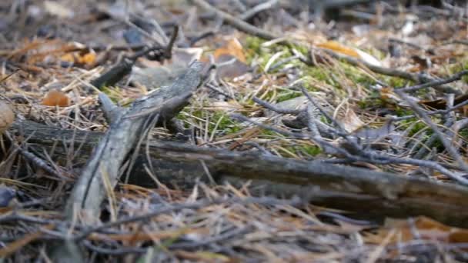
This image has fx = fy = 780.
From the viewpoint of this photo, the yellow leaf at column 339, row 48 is 0.983 m away.
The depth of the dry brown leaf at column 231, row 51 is 0.998 m.
